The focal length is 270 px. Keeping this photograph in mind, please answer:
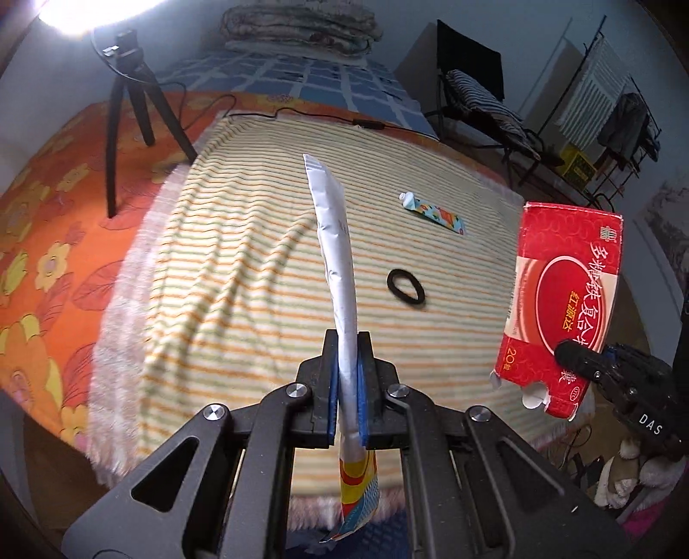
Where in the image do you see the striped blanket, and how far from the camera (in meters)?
(241,301), 0.200 meters

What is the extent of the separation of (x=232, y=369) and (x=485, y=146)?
191.3 centimetres

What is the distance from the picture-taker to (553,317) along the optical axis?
141mm

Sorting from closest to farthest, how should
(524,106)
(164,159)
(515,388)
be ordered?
(515,388) < (164,159) < (524,106)

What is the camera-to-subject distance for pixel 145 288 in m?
0.182

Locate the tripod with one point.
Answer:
(138, 109)

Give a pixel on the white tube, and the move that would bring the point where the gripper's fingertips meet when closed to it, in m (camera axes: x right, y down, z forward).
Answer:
[338,275], offset (-0.002, -0.033, -0.027)

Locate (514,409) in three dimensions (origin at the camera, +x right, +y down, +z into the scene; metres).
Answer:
(0.184, 0.149, 0.216)

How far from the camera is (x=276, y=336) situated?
0.640ft

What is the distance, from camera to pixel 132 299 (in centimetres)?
17.3

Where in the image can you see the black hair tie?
[406, 288]

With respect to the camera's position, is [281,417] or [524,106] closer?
[281,417]

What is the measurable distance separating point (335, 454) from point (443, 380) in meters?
0.116

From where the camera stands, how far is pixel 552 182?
188.4 centimetres

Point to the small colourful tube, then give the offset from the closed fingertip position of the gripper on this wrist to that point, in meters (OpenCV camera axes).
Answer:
[433,213], offset (0.116, -0.112, 0.201)

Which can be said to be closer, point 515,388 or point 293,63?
point 515,388

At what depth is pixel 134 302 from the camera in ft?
0.566

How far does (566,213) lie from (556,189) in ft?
8.963

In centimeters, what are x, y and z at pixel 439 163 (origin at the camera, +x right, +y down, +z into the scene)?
(17.4, -20.0, 43.8)

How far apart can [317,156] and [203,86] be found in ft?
1.657

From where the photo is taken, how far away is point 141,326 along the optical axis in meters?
0.164

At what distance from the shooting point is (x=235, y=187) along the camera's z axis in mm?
266
